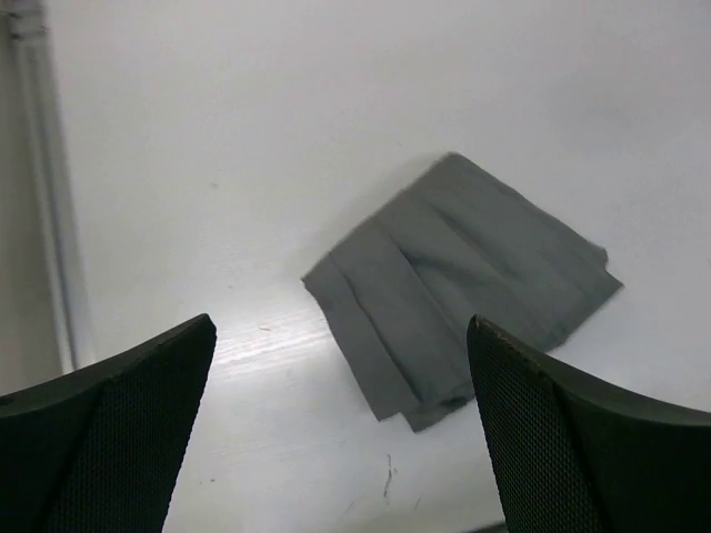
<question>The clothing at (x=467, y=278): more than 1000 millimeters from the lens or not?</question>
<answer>No.</answer>
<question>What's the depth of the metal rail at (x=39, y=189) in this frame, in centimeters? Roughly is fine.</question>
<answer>48 centimeters.</answer>
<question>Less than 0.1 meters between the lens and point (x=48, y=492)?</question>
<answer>Yes.</answer>
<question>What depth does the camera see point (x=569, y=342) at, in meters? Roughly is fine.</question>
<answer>0.46 meters.</answer>
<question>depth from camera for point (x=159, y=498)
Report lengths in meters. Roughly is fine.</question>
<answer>0.11 meters.</answer>
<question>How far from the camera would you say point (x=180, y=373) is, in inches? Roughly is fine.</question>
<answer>5 inches.</answer>
